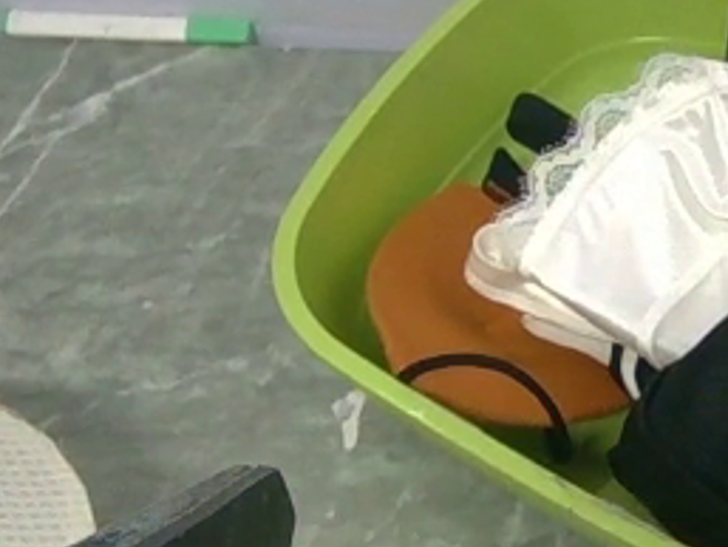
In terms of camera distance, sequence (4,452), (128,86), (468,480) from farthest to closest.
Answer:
(128,86) > (468,480) > (4,452)

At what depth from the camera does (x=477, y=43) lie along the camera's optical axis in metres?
0.543

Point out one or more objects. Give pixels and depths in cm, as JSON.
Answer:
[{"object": "green tub", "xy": [446, 92], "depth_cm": 53.7}]

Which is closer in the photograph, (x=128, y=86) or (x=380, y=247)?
(x=380, y=247)

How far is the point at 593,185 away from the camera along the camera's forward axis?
46.3 centimetres

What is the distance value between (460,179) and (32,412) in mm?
201

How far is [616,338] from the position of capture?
1.480 feet

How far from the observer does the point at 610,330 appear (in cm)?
45.4

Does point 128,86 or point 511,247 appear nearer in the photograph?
point 511,247

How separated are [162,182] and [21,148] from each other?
0.072 metres

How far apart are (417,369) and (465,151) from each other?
14.2 cm

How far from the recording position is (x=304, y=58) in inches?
25.33

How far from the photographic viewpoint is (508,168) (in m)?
0.550

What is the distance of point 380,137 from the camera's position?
1.677 ft

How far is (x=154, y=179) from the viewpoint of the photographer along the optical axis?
60.9cm

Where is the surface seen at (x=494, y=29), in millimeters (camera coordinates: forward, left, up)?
(548, -59, 107)

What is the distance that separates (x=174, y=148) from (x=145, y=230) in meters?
0.049

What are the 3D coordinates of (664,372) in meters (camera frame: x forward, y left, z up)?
(0.411, -0.103, -0.034)
